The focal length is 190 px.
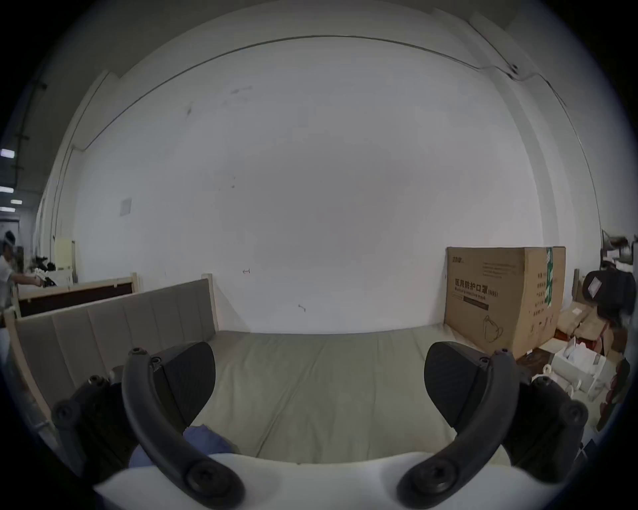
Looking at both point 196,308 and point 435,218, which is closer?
point 196,308

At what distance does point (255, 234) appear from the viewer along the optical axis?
109.3 cm

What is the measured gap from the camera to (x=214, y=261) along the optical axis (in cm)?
111.0

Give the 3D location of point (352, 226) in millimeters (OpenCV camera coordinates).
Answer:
(189, -171, 1065)

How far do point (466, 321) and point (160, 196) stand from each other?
2.286 metres

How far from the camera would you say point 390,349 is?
0.818 m

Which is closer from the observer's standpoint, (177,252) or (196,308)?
(196,308)

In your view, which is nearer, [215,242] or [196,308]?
[196,308]

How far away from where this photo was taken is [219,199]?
43.24 inches

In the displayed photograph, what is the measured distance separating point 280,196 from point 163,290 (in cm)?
82.0

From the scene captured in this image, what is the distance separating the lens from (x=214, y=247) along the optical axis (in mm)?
1108

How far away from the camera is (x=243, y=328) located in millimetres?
1110

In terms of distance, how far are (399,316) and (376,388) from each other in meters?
0.603

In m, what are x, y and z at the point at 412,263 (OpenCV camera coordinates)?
(0.564, 0.047, 1.054)

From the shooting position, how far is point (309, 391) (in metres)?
0.559

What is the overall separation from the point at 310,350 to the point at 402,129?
147.4cm

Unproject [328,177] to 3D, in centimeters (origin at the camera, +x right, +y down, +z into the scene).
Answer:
(5.2, -47.0, 106.2)

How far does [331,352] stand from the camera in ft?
2.785

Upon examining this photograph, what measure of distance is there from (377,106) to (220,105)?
122.6 cm

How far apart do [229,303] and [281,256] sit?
0.474 m

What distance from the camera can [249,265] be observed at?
3.607 feet
